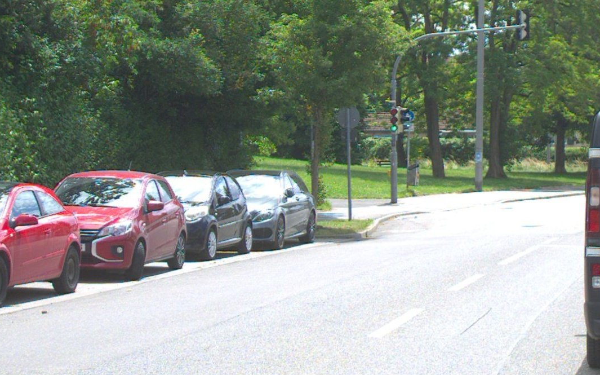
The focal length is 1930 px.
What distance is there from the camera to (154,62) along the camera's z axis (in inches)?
1557

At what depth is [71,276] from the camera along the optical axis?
23.8 m

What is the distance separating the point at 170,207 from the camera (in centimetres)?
2756

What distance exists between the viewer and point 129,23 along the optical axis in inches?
1579

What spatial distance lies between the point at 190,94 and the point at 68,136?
7.86 metres

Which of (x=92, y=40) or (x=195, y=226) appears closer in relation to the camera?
(x=195, y=226)

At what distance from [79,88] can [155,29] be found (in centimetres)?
465

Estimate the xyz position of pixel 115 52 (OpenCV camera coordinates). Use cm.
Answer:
(-350, -254, 3646)

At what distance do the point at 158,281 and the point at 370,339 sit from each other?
10.6 meters

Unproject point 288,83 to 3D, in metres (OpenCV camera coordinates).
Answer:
(-0.28, -2.47, 46.10)

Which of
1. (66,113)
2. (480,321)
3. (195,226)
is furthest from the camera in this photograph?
(66,113)

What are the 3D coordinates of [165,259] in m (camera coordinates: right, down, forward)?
(-1.92, 1.02, 27.59)

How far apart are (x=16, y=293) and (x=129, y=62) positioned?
1648 centimetres

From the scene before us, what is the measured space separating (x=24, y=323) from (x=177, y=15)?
23.6 meters

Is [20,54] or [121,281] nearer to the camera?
[121,281]

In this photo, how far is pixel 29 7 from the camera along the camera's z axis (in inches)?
1411

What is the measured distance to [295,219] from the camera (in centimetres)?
3547

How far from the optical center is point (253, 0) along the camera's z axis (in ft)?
139

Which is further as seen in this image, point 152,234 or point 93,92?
point 93,92

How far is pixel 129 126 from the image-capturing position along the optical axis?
3978 cm

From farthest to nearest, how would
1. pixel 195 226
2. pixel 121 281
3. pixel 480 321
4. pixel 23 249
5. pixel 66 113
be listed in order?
1. pixel 66 113
2. pixel 195 226
3. pixel 121 281
4. pixel 23 249
5. pixel 480 321

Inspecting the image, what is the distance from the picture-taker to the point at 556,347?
1623cm

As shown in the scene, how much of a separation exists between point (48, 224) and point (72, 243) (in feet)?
4.10
